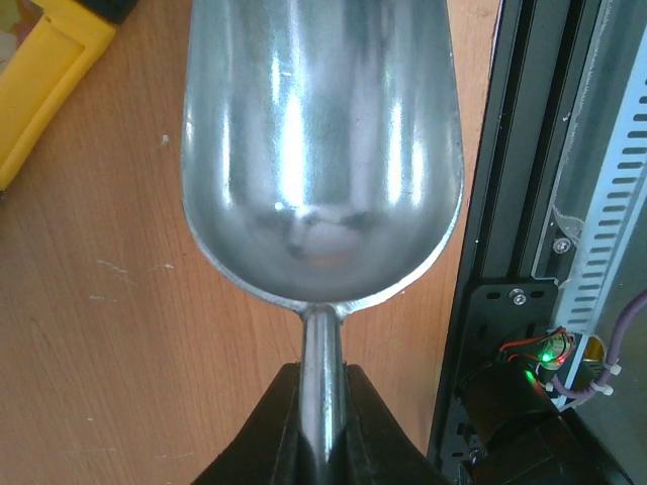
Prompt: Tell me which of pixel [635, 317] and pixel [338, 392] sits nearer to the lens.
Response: pixel [338, 392]

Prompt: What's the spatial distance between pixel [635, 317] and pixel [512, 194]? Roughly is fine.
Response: 7 inches

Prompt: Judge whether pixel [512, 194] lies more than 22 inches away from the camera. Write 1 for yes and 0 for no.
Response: 0

